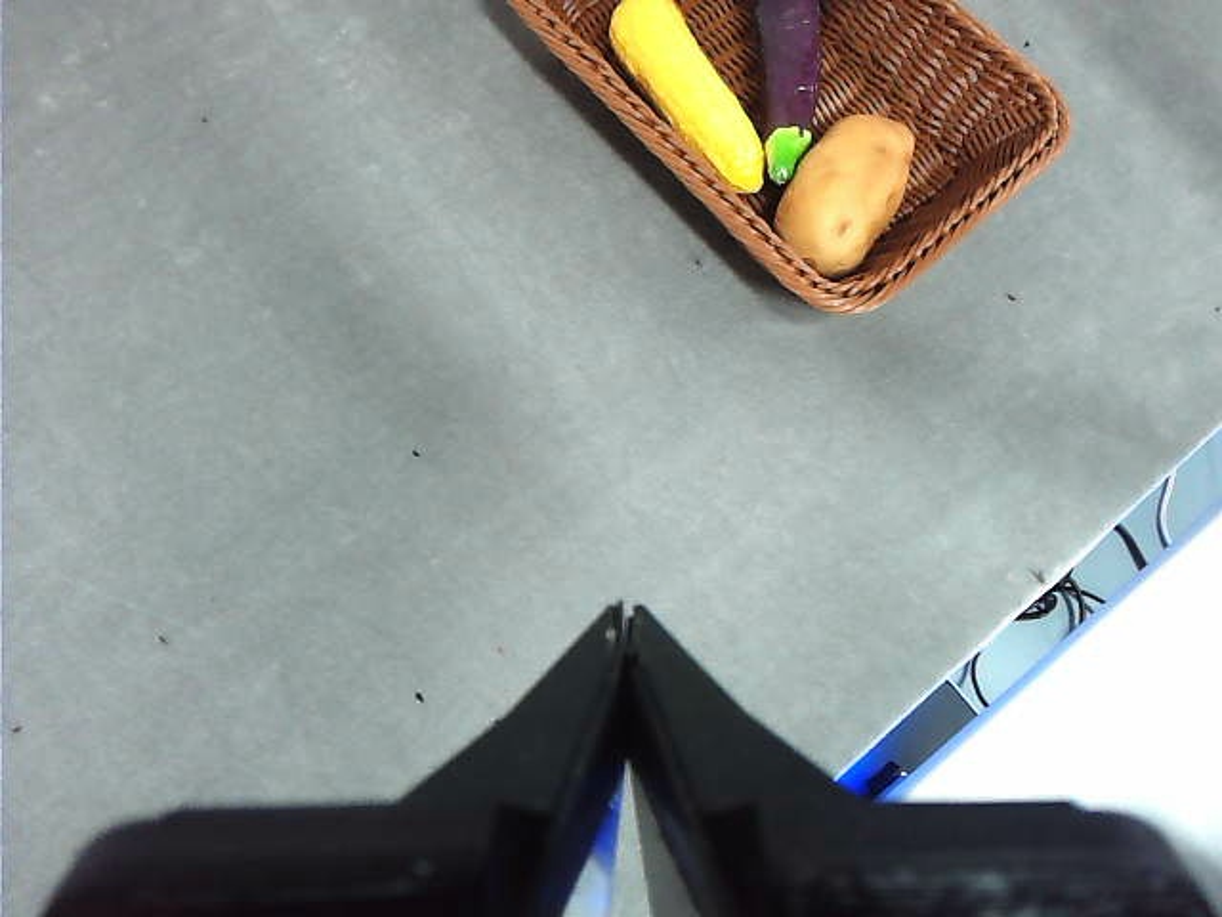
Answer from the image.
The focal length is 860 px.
Query: If the shallow woven wicker basket at (913, 62) swapped spots with whatever lies at the centre of the frame, would the centre item head left or right?
Result: right
Query: Moving sideways, through which edge could the purple eggplant leave the frame only after the longer trip: right or left?
Result: left
